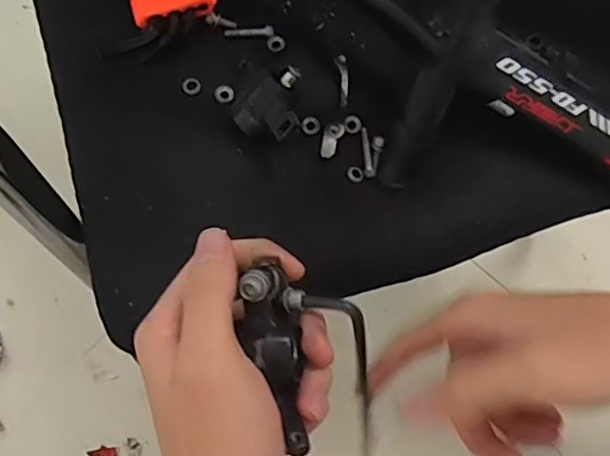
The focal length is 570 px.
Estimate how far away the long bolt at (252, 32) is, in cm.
39.2
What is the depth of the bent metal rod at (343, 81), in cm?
38.2
